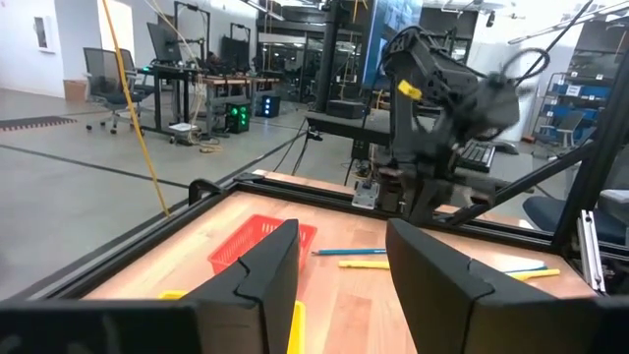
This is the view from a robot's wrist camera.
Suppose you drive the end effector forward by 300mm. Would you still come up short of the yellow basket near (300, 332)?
No.
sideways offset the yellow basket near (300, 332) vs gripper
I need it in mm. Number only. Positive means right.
-28
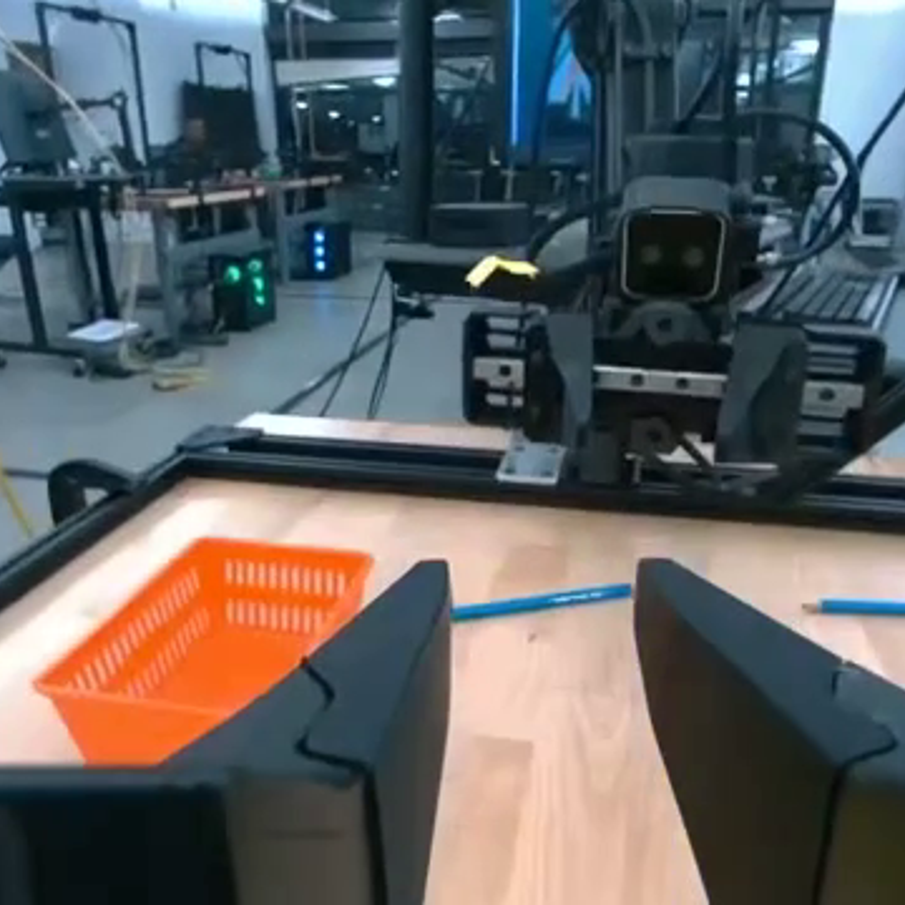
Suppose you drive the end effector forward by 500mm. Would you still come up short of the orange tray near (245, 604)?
No.
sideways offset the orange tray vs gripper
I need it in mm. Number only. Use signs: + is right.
-150
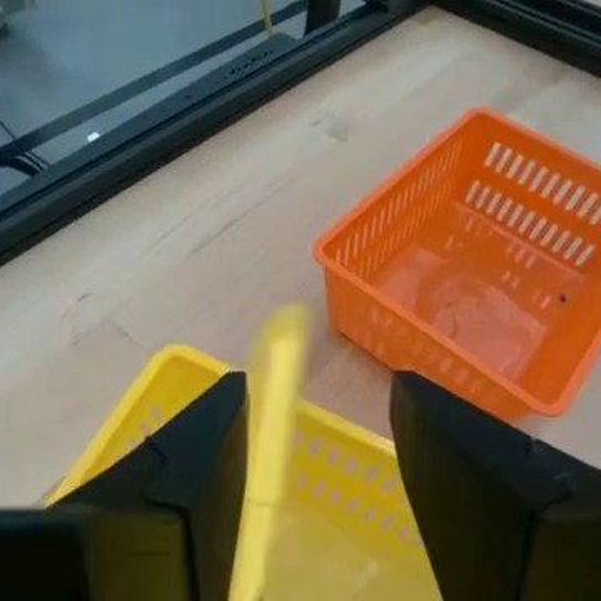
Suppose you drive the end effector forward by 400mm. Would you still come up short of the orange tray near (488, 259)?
No.
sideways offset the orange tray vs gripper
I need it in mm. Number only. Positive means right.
109
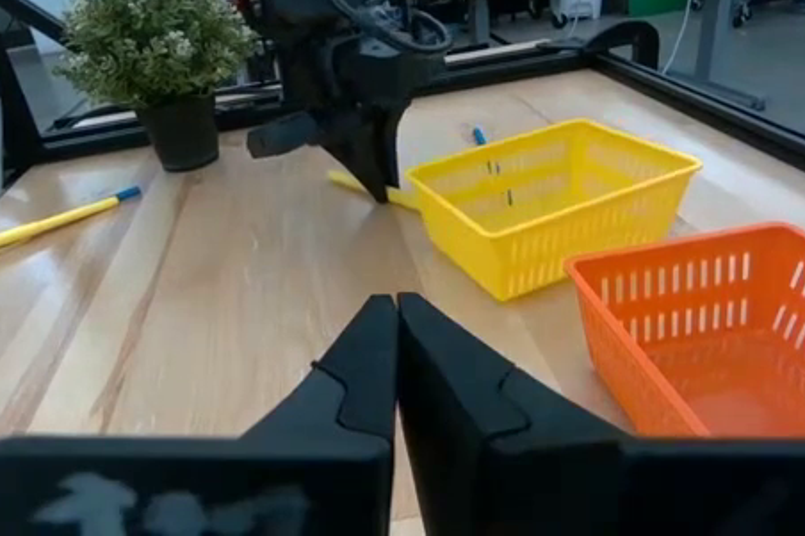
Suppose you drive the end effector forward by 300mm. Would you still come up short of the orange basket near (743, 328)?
No.
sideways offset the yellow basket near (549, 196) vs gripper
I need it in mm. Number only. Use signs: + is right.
150
